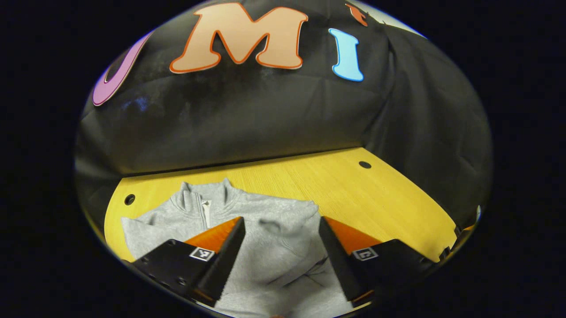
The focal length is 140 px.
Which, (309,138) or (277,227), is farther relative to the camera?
(309,138)

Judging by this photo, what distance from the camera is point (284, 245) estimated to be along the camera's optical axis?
21.3 cm

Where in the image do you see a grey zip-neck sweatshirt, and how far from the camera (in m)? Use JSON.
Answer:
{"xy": [265, 238], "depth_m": 0.221}

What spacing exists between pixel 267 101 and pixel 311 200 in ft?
0.969

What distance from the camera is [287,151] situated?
44.8cm

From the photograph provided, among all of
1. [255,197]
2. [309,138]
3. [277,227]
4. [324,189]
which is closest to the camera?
[277,227]

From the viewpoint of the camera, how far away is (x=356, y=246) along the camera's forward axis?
7.4 cm

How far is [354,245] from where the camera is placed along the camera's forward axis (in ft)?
0.250

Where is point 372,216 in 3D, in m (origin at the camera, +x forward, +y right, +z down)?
(0.277, 0.227, 0.160)

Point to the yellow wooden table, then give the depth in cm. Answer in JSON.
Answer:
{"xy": [353, 194], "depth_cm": 34.6}

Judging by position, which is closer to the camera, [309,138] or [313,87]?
[313,87]

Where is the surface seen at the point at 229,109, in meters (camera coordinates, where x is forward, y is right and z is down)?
(0.305, -0.130, -0.142)

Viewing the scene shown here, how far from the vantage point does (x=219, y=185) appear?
1.096 feet

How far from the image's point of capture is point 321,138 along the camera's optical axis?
1.554ft

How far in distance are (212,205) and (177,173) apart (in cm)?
20.9

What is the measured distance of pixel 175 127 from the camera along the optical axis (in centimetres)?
27.1

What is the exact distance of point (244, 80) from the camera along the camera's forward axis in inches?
10.74

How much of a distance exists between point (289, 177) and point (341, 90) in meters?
0.365

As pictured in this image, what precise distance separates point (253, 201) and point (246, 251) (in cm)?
13.6
